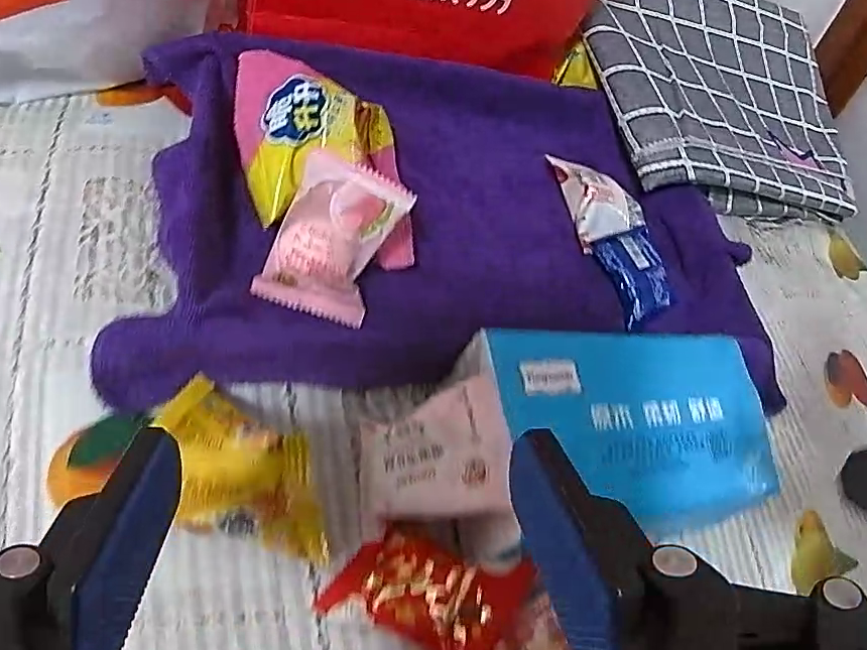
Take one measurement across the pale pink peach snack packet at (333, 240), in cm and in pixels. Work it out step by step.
True size ~ 4.3 cm
Opposite edges: (284, 219), (371, 257)
Apparent size = sqrt((371 - 284)**2 + (257 - 219)**2) = 95 px
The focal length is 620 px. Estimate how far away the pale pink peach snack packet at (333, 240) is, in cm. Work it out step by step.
Depth = focal length * true size / apparent size = 620 * 4.3 / 95 = 28.1 cm
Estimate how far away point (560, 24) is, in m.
0.372
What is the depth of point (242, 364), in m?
0.244
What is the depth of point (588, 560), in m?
0.074
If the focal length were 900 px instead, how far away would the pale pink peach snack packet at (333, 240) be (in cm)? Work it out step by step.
Depth = focal length * true size / apparent size = 900 * 4.3 / 95 = 40.7 cm
